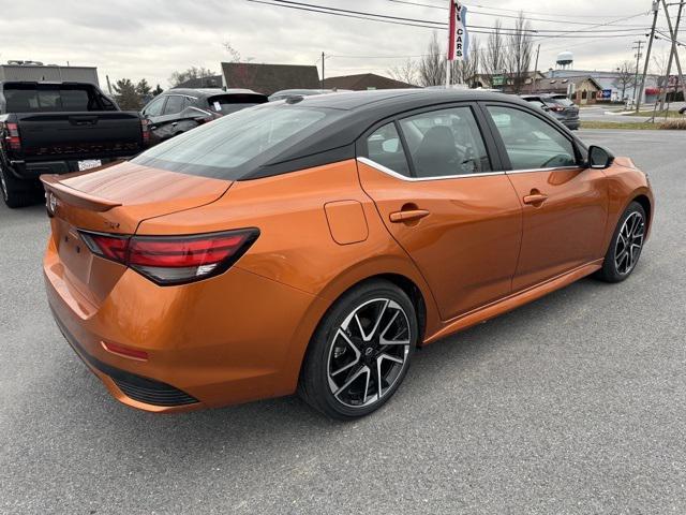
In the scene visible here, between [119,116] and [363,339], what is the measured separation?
19.4 ft

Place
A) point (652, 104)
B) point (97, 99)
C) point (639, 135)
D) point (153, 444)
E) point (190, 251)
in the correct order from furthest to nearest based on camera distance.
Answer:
1. point (652, 104)
2. point (639, 135)
3. point (97, 99)
4. point (153, 444)
5. point (190, 251)

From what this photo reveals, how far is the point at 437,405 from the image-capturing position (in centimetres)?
274

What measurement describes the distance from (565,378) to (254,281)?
76.5 inches

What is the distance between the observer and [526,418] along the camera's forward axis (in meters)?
2.60

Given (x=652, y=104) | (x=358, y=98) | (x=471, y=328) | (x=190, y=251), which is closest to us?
(x=190, y=251)

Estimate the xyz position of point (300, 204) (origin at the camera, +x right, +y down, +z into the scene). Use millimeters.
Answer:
(-179, -225, 2221)

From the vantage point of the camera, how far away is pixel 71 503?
6.89ft

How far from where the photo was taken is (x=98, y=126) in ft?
22.5

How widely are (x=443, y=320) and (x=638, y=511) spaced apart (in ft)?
4.06

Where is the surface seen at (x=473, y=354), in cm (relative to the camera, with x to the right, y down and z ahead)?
(81, 60, 327)

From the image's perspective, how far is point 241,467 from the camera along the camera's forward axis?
232 centimetres

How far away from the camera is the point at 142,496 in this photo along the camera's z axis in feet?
7.03

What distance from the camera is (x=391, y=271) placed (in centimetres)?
249

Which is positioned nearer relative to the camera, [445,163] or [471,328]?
[445,163]

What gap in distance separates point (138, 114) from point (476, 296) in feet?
19.4

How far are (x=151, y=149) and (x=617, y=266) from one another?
145 inches

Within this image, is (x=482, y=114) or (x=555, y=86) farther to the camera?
(x=555, y=86)

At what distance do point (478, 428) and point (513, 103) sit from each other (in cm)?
206

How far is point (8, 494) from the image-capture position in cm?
216

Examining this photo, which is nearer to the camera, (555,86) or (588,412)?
(588,412)

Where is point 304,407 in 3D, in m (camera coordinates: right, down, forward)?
(-0.20, 0.79, 2.76)

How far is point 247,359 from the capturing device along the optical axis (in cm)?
214
